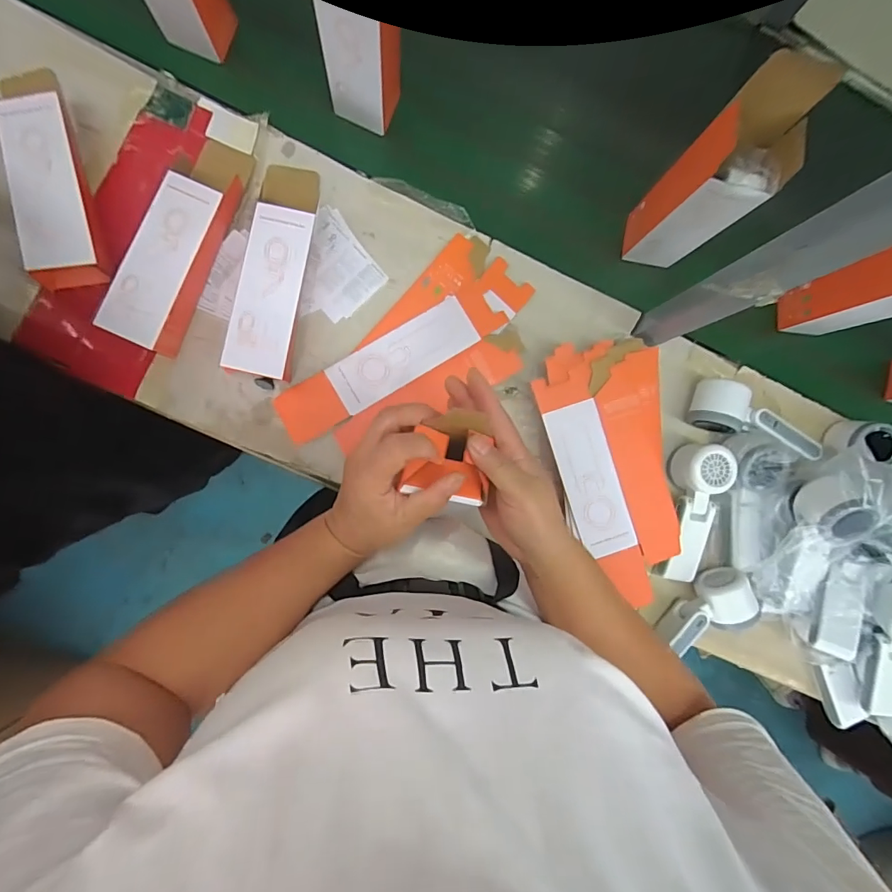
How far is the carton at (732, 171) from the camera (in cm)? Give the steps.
Opposite edges: (830, 61), (647, 265)
Physical span ≈ 27.6 cm
Span in the image = √((830 - 647)² + (265 - 61)²) = 274 px
Focal length ≈ 470 px
Depth = focal length · physical span / span in the image = 470 · 27.6 / 274 = 47.3 cm
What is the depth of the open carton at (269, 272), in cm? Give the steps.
Opposite edges: (298, 168), (253, 376)
Physical span ≈ 23.1 cm
Span in the image = √((298 - 253)² + (376 - 168)²) = 213 px
Depth = focal length · physical span / span in the image = 470 · 23.1 / 213 = 51.0 cm
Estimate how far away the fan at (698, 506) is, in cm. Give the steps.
Opposite edges: (699, 444), (690, 583)
Physical span ≈ 16.5 cm
Span in the image = √((699 - 690)² + (583 - 444)²) = 139 px
Depth = focal length · physical span / span in the image = 470 · 16.5 / 139 = 55.8 cm
